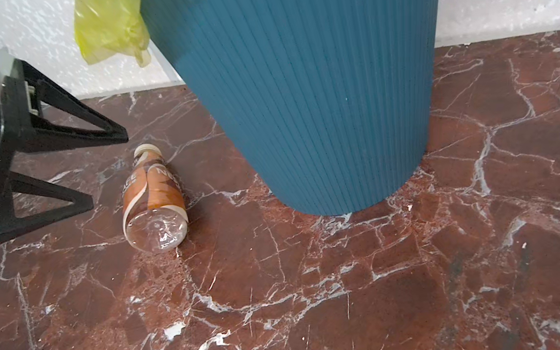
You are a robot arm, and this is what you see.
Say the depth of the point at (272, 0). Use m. roughly 0.173 m
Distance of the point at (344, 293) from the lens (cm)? roughly 27.6 cm
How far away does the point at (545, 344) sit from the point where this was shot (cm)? roughly 19.2 cm
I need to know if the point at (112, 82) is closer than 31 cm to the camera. no
